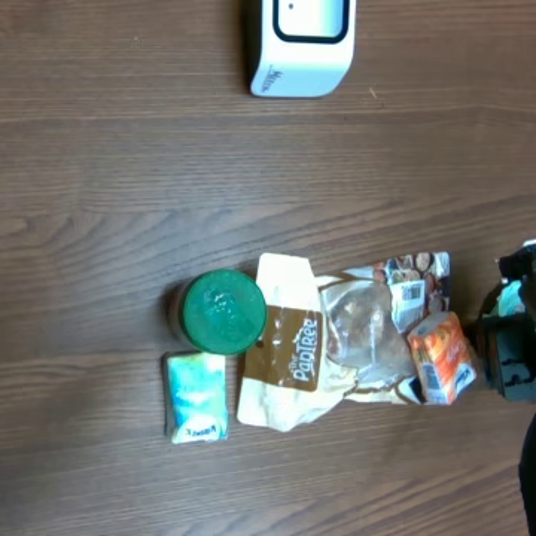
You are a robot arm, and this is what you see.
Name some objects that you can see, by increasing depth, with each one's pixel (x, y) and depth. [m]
1. green round lid jar: [221, 311], 0.368 m
2. blue and white packet: [197, 411], 0.412 m
3. brown and white pouch: [288, 381], 0.417 m
4. white electronic device: [297, 48], 0.427 m
5. clear plastic bag: [364, 335], 0.454 m
6. orange snack packet: [442, 356], 0.468 m

